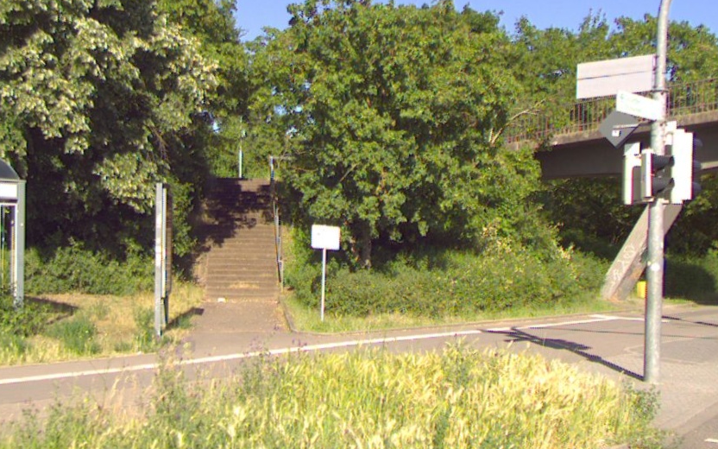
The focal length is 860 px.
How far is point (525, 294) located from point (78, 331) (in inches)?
524

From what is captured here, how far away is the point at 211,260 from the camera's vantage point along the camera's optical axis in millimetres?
24853

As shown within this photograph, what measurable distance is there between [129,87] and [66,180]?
2.55 meters

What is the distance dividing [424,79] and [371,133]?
1607mm

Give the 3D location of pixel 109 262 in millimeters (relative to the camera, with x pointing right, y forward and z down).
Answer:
(-6224, 20704, 904)

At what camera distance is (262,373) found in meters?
6.61

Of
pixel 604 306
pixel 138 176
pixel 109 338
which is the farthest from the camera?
pixel 604 306

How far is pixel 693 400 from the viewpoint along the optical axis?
1009 cm

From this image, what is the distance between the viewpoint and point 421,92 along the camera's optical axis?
18021 mm

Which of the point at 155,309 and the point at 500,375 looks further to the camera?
the point at 155,309

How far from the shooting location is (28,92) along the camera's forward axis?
1705cm

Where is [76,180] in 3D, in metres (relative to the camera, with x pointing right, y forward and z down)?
(-6.57, 19.29, -1.01)

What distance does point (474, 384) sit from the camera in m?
6.70

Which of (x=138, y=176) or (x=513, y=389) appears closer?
(x=513, y=389)

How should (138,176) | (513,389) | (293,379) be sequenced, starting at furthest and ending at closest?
1. (138,176)
2. (513,389)
3. (293,379)

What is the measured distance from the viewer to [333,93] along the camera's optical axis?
58.8 ft

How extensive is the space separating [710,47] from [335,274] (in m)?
20.4

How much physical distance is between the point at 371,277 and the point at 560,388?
1193 cm

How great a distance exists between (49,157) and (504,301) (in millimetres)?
11583

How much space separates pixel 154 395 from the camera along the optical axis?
29.2 feet

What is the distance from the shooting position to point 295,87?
83.1 ft

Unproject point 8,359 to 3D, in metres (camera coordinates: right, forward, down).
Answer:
(-4.93, 11.45, 1.83)

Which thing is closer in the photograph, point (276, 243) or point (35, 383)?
point (35, 383)
